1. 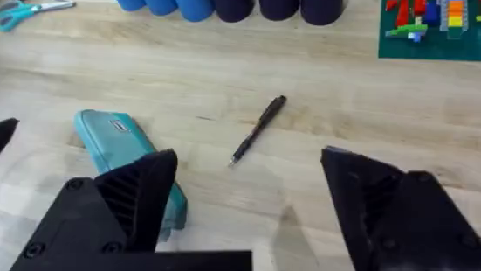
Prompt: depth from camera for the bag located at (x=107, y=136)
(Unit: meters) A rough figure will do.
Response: 0.48 m

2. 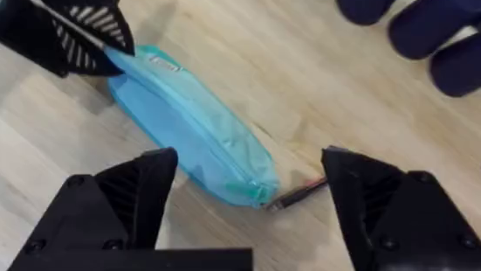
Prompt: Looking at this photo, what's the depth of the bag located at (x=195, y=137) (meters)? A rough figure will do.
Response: 0.32 m

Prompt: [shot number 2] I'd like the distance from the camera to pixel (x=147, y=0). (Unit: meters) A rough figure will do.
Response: 0.41 m

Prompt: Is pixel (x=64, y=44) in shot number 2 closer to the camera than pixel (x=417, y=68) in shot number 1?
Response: yes

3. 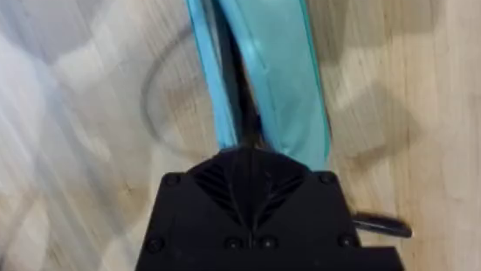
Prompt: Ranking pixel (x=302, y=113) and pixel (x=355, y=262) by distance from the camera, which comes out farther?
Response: pixel (x=302, y=113)

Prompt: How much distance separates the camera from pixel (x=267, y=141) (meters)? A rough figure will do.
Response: 0.20 m

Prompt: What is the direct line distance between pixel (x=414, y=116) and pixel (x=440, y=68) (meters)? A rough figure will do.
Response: 0.04 m

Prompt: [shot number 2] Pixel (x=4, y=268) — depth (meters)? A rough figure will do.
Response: 0.34 m

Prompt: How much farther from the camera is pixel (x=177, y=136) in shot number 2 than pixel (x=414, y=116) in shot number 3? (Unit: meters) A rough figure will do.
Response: 0.06 m

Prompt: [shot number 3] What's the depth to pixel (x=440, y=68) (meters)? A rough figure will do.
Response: 0.26 m

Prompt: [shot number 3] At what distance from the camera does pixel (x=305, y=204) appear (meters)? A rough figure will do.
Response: 0.13 m

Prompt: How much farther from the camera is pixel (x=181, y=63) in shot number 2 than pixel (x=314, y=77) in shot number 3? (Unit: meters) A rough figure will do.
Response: 0.17 m

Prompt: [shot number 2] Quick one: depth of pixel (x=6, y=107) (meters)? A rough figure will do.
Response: 0.37 m

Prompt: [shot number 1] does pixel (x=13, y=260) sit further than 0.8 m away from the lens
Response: no

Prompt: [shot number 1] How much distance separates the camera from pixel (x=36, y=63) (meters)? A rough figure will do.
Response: 0.69 m

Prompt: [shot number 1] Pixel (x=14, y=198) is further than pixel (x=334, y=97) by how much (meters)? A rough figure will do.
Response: 0.08 m

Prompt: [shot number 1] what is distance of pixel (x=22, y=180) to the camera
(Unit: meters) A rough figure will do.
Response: 0.59 m

